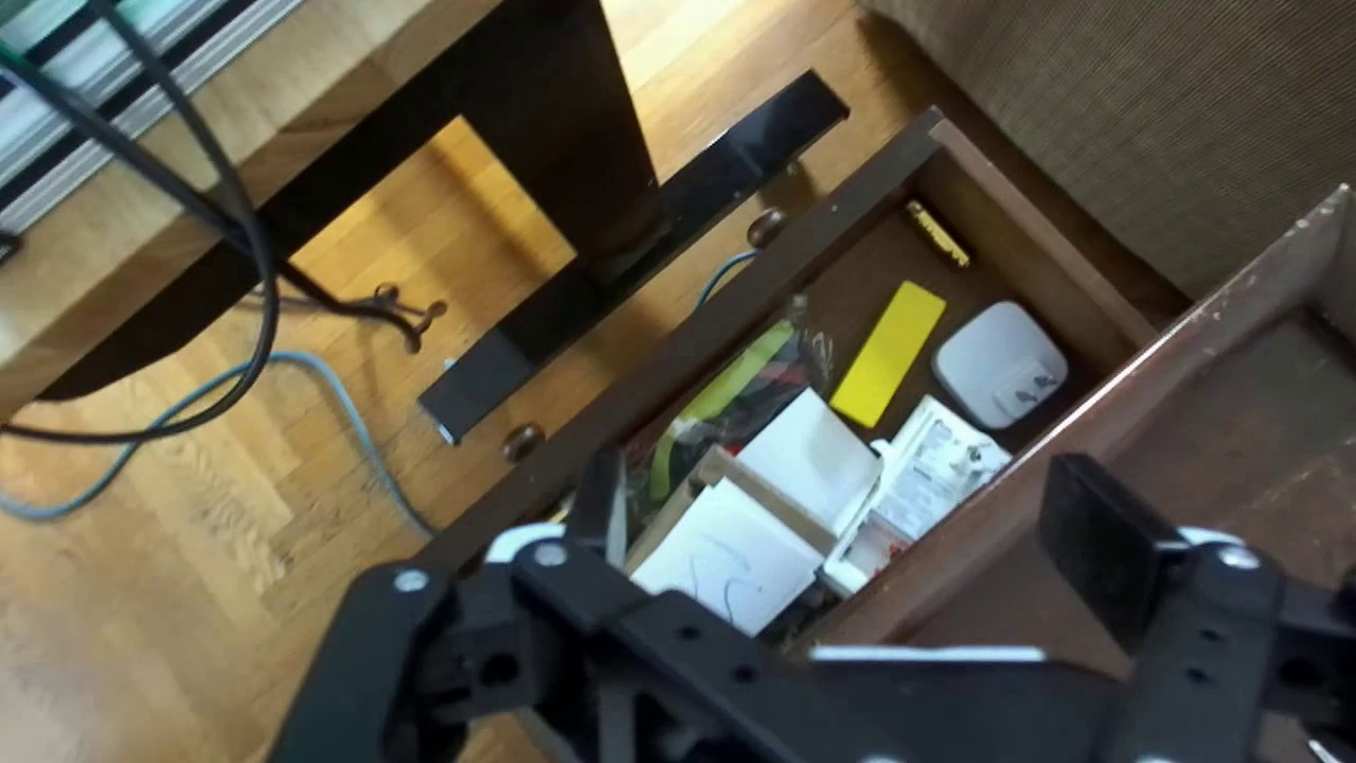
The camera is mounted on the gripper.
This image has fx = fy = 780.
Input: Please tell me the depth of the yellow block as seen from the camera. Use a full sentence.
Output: Looking through the camera, the yellow block is about 44.4 centimeters away.
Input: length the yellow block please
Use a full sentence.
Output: Lengthwise, the yellow block comes in at around 8.7 centimeters.
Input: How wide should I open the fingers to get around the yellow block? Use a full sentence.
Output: From the image, the width of the yellow block is estimated at 3.0 centimeters.
